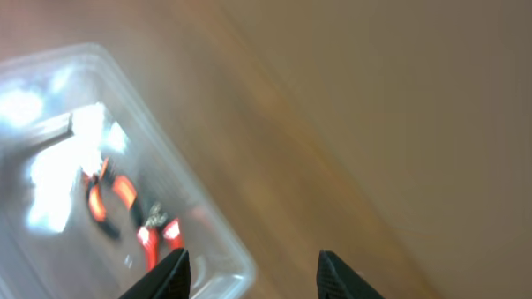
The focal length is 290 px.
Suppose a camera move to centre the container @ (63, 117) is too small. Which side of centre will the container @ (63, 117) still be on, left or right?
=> Left.
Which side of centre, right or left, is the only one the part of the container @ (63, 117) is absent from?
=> Right.
